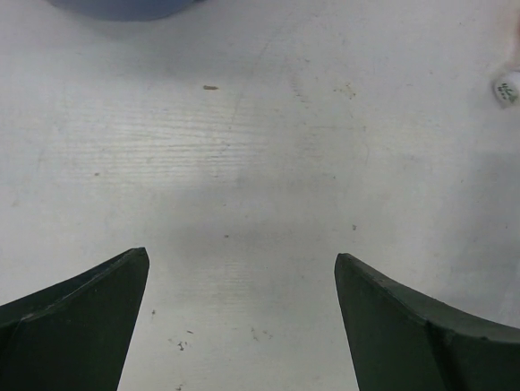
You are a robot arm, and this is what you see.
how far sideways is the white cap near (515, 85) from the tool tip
Right 9.3 in.
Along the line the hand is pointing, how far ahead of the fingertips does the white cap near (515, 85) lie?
8.3 in.
